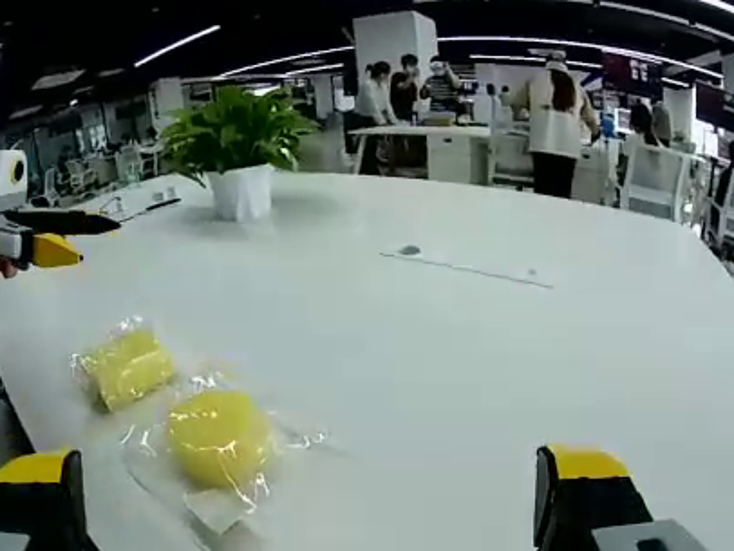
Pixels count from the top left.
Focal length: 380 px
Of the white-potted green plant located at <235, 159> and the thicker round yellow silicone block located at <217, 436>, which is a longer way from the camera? the white-potted green plant
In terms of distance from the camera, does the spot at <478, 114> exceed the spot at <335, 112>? no
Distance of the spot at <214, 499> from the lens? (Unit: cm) about 23 centimetres
